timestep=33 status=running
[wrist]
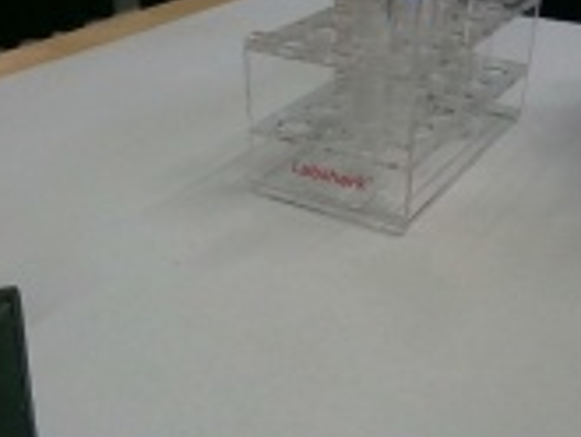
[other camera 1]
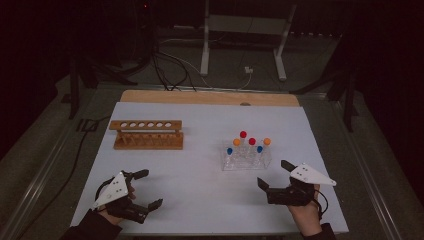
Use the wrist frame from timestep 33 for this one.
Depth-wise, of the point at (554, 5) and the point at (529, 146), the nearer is the point at (529, 146).
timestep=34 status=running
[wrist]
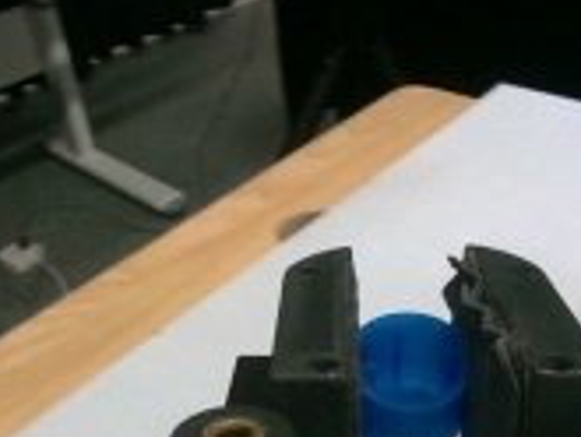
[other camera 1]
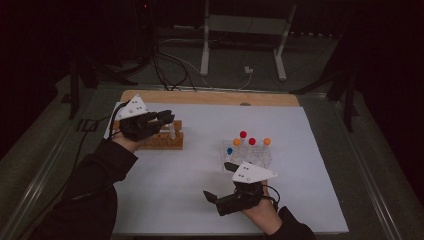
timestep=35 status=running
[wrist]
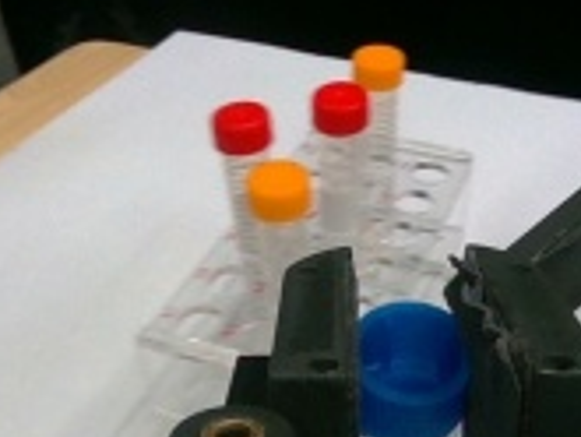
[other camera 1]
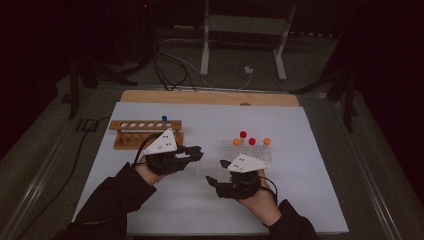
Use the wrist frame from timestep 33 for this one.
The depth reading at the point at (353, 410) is 23.5 centimeters.
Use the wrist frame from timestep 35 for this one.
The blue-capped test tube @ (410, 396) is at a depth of 9.0 centimeters.
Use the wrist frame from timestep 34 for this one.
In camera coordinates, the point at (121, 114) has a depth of 214.8 centimeters.
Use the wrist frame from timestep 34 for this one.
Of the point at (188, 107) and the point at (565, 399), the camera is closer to the point at (565, 399).
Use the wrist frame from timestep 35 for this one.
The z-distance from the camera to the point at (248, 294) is 28.1 centimeters.
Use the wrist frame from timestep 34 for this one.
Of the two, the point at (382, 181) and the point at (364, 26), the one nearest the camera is the point at (382, 181).
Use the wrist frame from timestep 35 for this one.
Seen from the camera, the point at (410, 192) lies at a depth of 32.9 centimeters.
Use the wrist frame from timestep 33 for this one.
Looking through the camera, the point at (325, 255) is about 31.5 centimeters away.
